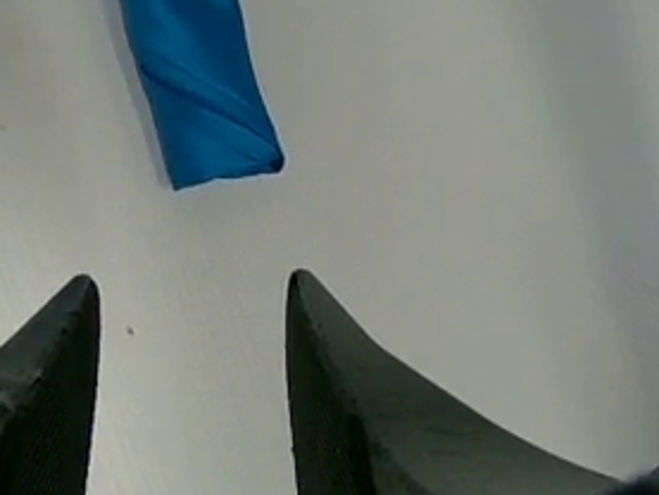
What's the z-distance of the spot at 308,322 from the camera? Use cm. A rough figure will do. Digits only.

13

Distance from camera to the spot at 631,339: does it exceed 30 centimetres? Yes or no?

yes

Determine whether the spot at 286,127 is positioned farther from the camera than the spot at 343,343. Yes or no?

yes

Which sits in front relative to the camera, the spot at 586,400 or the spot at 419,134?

spot at 419,134

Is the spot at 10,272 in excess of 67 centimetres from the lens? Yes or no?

no

